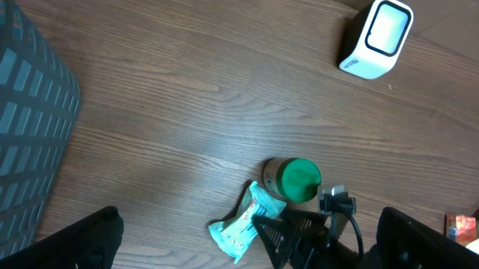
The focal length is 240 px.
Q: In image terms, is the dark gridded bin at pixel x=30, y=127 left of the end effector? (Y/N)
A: Y
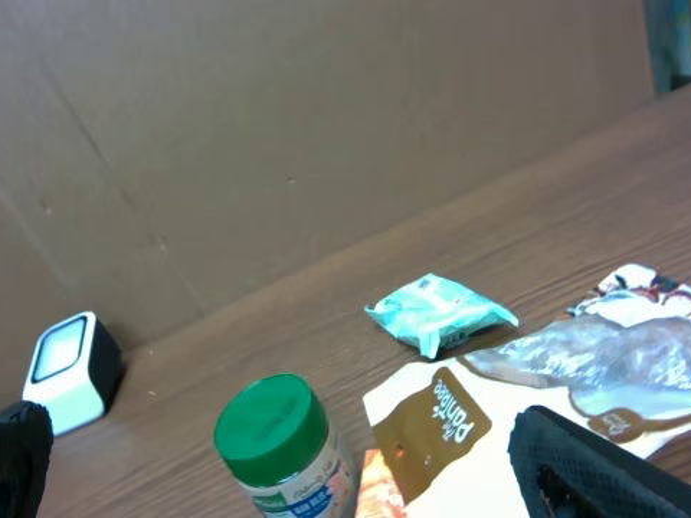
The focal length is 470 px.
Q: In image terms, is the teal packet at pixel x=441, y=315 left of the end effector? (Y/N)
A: N
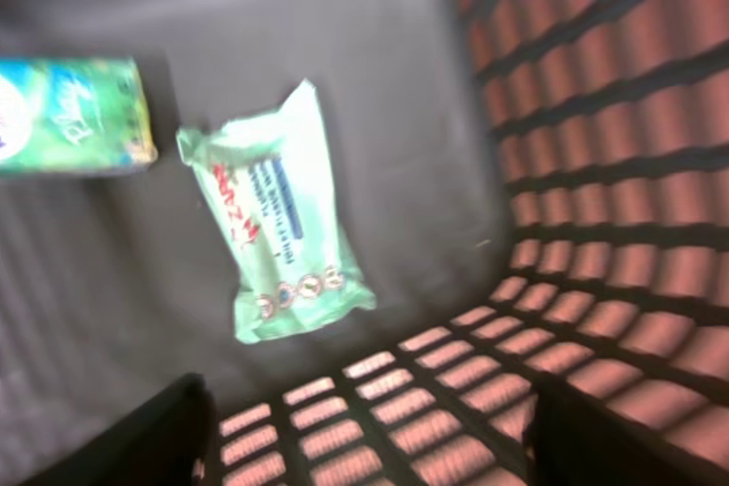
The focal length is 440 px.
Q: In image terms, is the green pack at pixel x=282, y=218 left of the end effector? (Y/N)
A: Y
